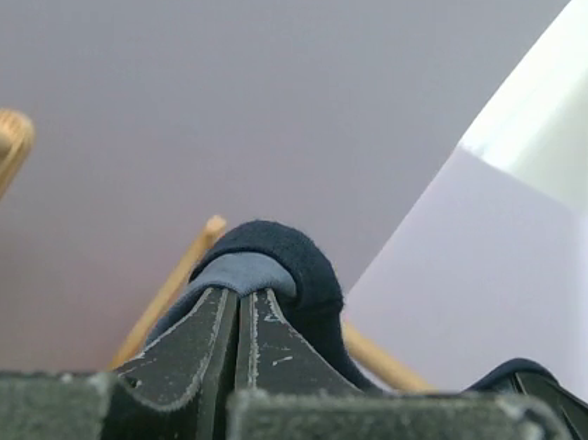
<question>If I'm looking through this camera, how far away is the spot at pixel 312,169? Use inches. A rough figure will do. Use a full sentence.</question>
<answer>The spot at pixel 312,169 lies at roughly 35 inches from the camera.</answer>
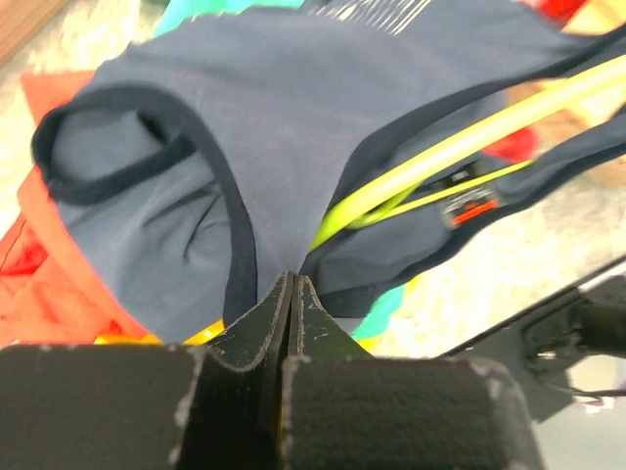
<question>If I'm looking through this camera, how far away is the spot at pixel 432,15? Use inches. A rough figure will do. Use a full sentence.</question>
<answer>The spot at pixel 432,15 lies at roughly 10 inches from the camera.</answer>
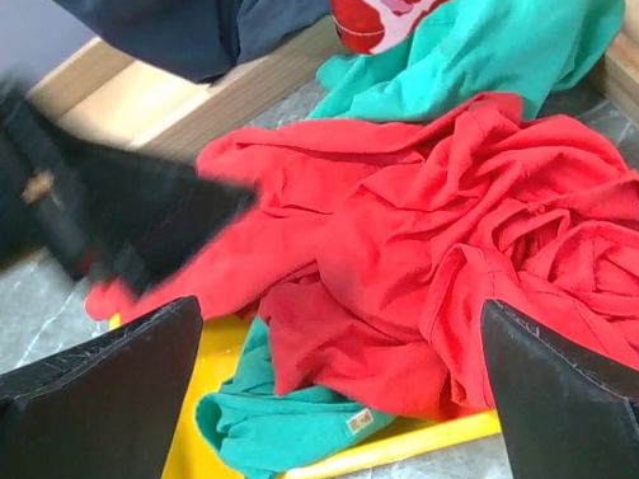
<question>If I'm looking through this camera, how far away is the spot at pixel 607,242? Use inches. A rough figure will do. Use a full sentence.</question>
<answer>The spot at pixel 607,242 lies at roughly 10 inches from the camera.</answer>
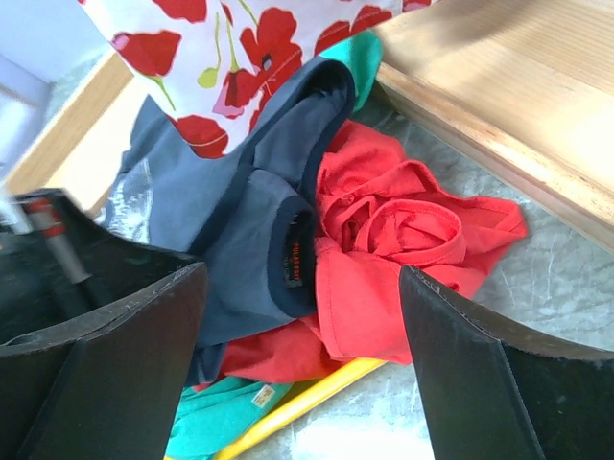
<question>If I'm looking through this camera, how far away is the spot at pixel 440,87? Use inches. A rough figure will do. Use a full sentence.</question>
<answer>The spot at pixel 440,87 lies at roughly 14 inches from the camera.</answer>
